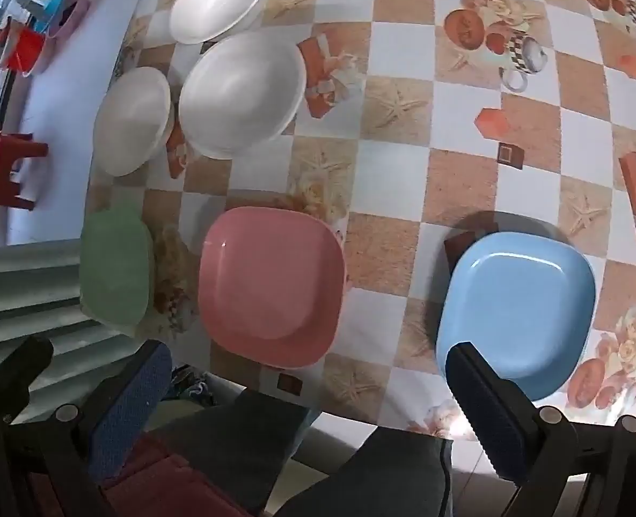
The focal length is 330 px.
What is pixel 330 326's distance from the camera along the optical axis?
10.53 inches

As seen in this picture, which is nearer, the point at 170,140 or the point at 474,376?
the point at 474,376

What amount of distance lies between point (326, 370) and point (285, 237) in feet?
0.398

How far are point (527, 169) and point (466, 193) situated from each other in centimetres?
5.8

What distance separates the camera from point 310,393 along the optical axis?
28.5 centimetres

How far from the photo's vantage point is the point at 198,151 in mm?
308

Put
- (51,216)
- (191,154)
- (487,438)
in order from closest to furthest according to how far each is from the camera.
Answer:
(487,438) < (191,154) < (51,216)

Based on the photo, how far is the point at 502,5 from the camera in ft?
0.664

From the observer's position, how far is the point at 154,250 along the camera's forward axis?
332 mm

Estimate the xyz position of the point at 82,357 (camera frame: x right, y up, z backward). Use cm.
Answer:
(-63.0, -27.8, -69.3)

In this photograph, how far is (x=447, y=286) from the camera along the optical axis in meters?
0.246

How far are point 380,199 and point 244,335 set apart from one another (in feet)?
0.573

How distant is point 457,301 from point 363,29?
0.253m

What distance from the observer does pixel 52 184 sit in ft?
4.122

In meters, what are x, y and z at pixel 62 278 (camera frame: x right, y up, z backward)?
(-0.685, -0.062, -0.690)

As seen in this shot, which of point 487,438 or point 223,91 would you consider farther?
point 223,91

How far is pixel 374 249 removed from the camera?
0.259 m

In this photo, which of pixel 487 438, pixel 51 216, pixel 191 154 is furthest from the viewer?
pixel 51 216

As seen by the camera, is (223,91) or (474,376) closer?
(474,376)

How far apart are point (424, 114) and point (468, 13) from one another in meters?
0.121

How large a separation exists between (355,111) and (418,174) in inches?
2.98

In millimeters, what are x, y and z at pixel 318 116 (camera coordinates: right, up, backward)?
(1, 123, -268)

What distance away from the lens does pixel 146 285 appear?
1.053 ft
